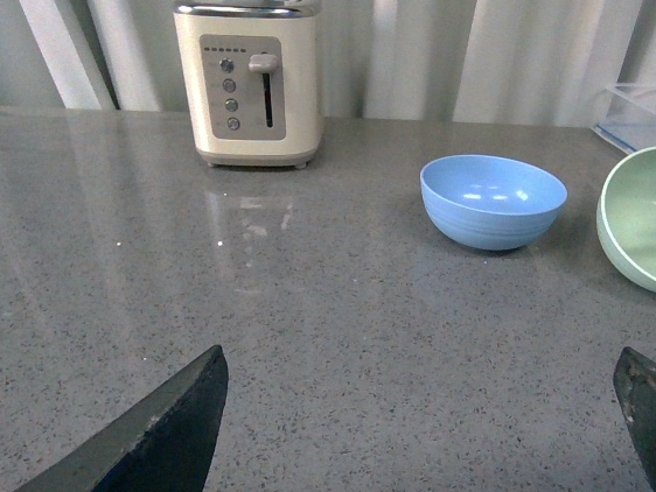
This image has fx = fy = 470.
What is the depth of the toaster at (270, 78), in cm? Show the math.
Actual span ≈ 14.7 cm
Endpoints: (185, 80), (320, 78)
Span in pixels = √((320 − 185)² + (80 − 78)²) = 135 px
Depth = focal length × actual span ÷ span in pixels = 470 × 14.7 ÷ 135 = 51.2 cm
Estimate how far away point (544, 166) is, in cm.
63.9
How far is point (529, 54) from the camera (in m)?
0.745
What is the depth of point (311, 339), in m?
0.322
